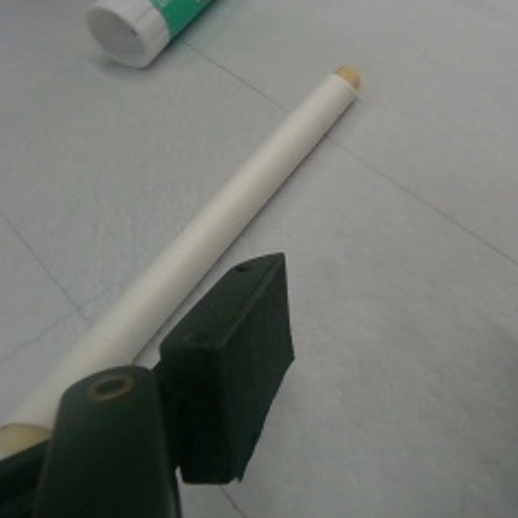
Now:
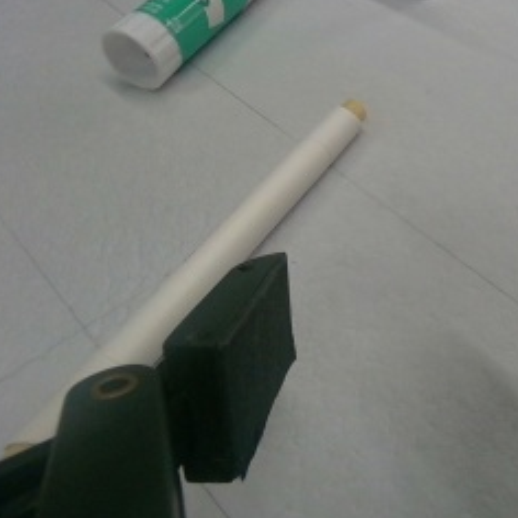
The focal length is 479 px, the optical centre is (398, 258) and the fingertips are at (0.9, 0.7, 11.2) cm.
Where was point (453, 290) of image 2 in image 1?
[454, 257]
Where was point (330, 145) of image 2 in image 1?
[323, 114]
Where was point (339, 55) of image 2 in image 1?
[331, 23]
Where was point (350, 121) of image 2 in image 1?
[343, 89]
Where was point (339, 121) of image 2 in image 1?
[331, 90]
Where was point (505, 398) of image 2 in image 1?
[511, 365]
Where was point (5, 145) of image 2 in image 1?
out of view
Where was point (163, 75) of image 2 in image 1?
[151, 52]
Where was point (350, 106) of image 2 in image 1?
[342, 73]
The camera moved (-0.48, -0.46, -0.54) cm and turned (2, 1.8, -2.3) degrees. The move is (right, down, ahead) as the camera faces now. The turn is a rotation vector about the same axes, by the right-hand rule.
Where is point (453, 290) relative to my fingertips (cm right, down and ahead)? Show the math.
Same point in image 1: (454, 257)
Lens distortion: small
With the camera's turn undone = (454, 257) rotated by (-2, -1.8, 2.3) degrees = (438, 276)
Disparity in x = 438 - 453 = -15 px
Pixels from centre = 438 - 398 = 40 px
Depth = (focal length · move right - pixels from centre · move ahead) / disparity = (479 · (-0.48) - 40 · (-0.54)) / (-15) = (-229.92 - (-21.6)) / (-15) = -208.32 / (-15) = 13.9 cm
Right of the camera = (x - centre x) · depth / focal length = (453 - 398) · 13.9 / 479 = 1.6 cm
Down from the camera = (y - centre y) · depth / focal length = (290 - 258) · 13.9 / 479 = 0.9 cm
From the fingertips = (right, down, depth) - fingertips = (1.6, 0.9, 13.9) - (0.9, 0.7, 11.2) = (0.7, 0.2, 2.7) cm
Between the fingers? no
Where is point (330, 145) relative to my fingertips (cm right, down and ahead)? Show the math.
Same point in image 1: (323, 114)
Lens distortion: small
With the camera's turn undone = (323, 114) rotated by (-2, -1.8, 2.3) degrees = (314, 128)
Disparity in y = 128 - 145 = -17 px
Pixels from centre = 128 - 258 = -130 px
Depth = (focal length · move down - pixels from centre · move ahead) / disparity = (479 · (-0.46) - (-130) · (-0.54)) / (-17) = (-220.34 - 70.2) / (-17) = -290.54 / (-17) = 17.1 cm
Right of the camera = (x - centre x) · depth / focal length = (330 - 398) · 17.1 / 479 = -2.4 cm
Down from the camera = (y - centre y) · depth / focal length = (145 - 258) · 17.1 / 479 = -4.0 cm
From the fingertips = (right, down, depth) - fingertips = (-2.4, -4.0, 17.1) - (0.9, 0.7, 11.2) = (-3.3, -4.7, 5.9) cm
Between the fingers? no
